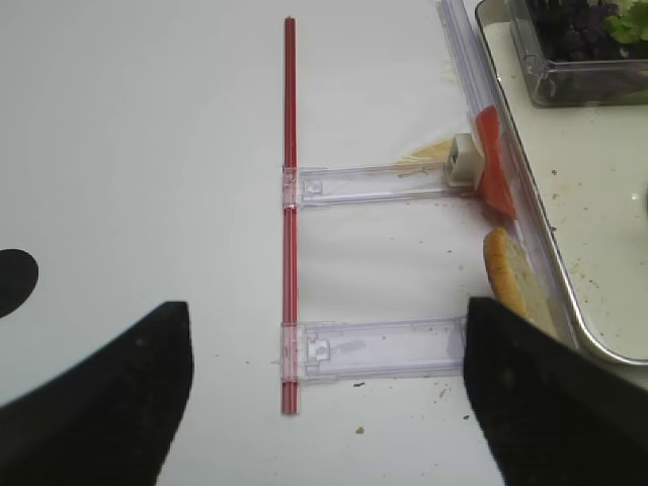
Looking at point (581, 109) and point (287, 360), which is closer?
point (287, 360)

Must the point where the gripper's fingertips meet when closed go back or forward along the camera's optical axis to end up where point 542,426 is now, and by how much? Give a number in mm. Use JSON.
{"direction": "back", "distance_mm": 38}

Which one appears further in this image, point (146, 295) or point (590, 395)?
point (146, 295)

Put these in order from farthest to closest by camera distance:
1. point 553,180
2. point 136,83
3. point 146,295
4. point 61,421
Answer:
point 136,83, point 553,180, point 146,295, point 61,421

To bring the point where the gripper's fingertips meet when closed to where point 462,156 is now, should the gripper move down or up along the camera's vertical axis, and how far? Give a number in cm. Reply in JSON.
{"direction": "up", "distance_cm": 7.5}

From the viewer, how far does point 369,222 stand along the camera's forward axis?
1.278 ft

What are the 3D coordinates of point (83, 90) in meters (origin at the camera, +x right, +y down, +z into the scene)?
(-0.240, -0.129, 0.497)

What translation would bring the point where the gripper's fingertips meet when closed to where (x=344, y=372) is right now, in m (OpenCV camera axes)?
(0.012, 0.073, 0.208)

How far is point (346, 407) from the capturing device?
31.7cm

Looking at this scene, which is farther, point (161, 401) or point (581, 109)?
point (581, 109)

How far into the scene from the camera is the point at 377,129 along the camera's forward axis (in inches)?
17.40

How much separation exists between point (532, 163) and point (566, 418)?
368 millimetres

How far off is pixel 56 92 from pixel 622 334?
533 millimetres

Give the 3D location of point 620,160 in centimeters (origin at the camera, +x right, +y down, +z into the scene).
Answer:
(23.8, -4.8, 40.4)

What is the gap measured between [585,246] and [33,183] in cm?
45.2

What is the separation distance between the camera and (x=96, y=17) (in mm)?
562

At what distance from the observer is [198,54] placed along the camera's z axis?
515mm

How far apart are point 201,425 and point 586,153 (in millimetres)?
359

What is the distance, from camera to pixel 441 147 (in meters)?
0.425

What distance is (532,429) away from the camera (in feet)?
0.285

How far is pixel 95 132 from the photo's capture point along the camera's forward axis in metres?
0.465

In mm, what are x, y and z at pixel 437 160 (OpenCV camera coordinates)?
(95, -50, 417)

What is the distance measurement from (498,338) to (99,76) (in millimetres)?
515

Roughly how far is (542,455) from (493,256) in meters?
0.203

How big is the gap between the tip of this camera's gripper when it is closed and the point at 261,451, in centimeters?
22.2

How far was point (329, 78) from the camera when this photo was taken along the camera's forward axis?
0.482 m

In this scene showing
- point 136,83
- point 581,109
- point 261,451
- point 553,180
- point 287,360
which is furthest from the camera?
point 136,83
